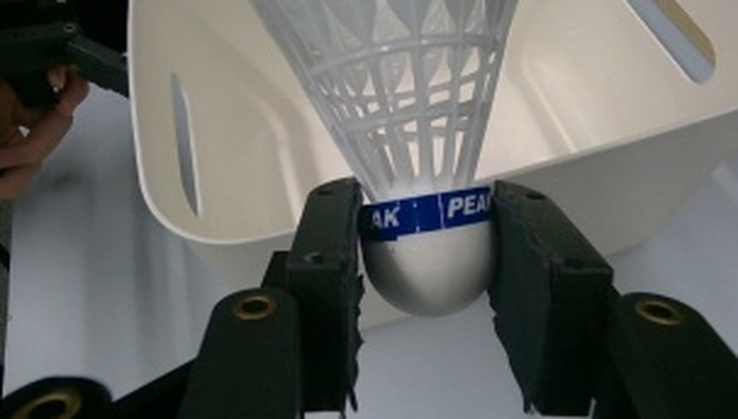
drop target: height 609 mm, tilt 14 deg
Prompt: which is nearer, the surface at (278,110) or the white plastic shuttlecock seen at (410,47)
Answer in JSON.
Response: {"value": "white plastic shuttlecock seen at (410,47)"}

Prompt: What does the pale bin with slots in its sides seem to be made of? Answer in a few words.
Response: Smooth, hard plastic

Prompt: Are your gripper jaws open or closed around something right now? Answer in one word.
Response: Closed

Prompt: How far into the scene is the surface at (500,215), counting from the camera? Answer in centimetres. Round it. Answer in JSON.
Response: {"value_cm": 9}

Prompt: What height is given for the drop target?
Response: The drop target's height is given as 609 mm.

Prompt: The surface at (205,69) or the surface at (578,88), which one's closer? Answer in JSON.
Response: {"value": "surface at (205,69)"}

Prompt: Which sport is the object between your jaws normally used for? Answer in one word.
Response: Badminton

